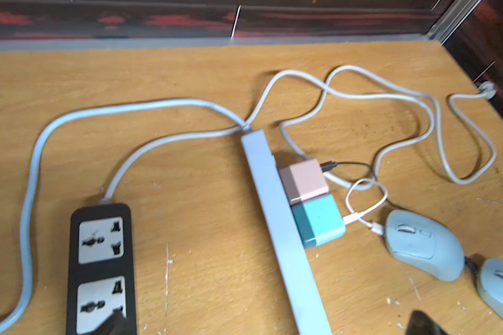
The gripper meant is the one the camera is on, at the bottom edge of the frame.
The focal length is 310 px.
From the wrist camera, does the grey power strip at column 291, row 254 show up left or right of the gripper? Right.
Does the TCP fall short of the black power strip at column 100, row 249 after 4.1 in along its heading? Yes.
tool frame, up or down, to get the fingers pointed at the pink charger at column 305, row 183 Down.
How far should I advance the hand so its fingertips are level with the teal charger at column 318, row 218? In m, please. About 0.179 m.
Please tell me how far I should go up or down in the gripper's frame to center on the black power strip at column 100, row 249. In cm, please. Down by 9.5 cm.
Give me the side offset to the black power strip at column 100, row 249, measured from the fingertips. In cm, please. Left by 13.3 cm.
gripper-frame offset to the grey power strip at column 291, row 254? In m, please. Right by 0.029 m, down by 0.121 m, forward by 0.154 m.
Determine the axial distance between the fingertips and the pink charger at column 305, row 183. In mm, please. About 208 mm.
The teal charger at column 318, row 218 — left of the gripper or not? No.
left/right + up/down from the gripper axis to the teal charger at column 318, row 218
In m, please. Right by 0.057 m, down by 0.102 m.
